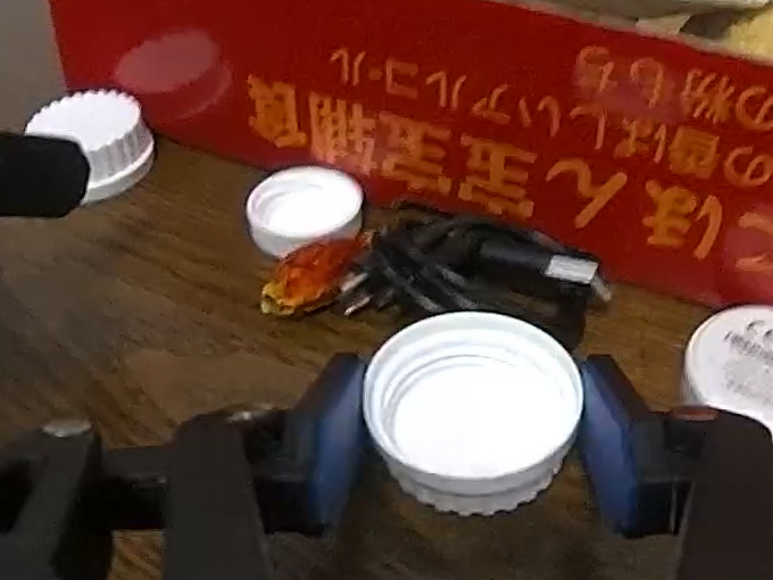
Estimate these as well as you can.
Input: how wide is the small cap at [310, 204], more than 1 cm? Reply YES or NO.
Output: YES
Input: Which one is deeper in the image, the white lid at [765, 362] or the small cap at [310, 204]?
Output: the small cap
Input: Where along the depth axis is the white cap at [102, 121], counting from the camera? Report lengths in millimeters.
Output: 236 mm
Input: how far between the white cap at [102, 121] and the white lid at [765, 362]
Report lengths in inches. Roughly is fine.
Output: 8 in
